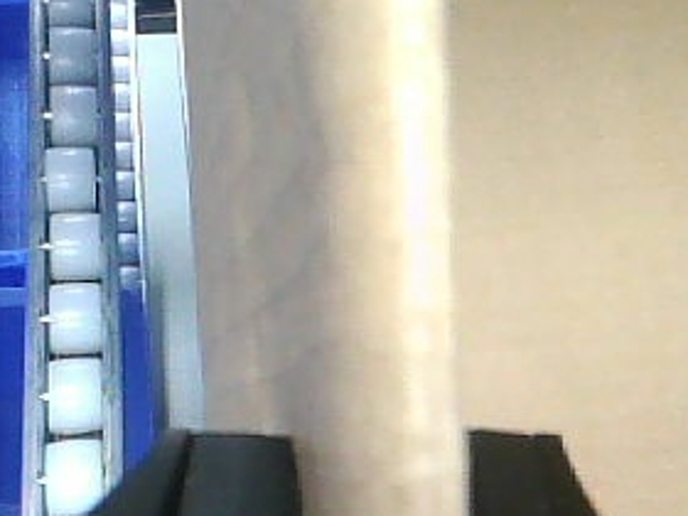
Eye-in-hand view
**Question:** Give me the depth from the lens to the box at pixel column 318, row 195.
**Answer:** 9.5 centimeters

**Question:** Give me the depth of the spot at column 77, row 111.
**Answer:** 58.0 centimeters

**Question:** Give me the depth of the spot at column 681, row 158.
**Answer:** 34.9 centimeters

